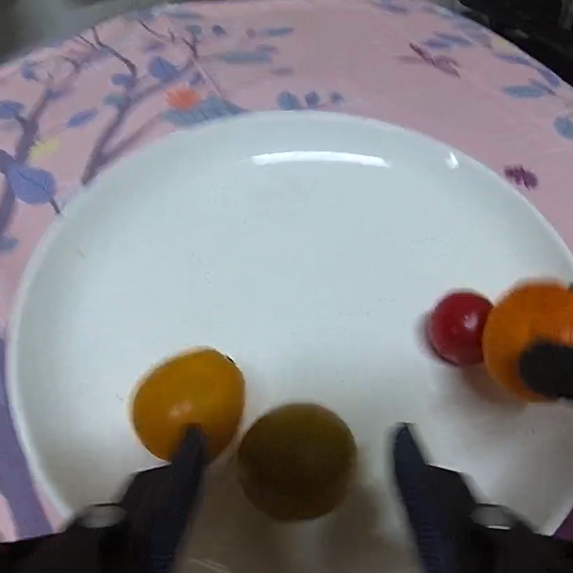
For the white plate and the duller yellow fruit seen at 297,459, which is farther from the camera?
white plate
Tell me: the red cherry tomato or the yellow-orange fruit seen at 188,400, which is nearer the camera?
yellow-orange fruit
check: width of the duller yellow fruit seen at 297,459 < 8cm? Reply YES or NO.
YES
Work out how far the white plate seen at 303,230 is from the duller yellow fruit seen at 297,459. Report lengths in centimeters. Just the number.
12.8
